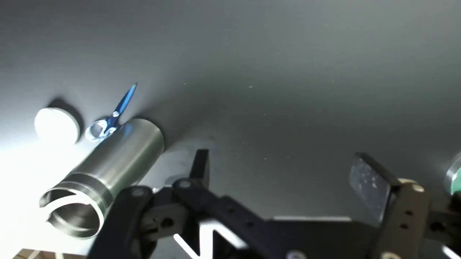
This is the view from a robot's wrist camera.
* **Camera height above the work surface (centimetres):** 48
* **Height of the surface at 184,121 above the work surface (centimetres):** 0
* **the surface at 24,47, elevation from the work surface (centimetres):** 0
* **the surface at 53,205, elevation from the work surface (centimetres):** 24
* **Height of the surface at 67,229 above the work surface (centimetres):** 24
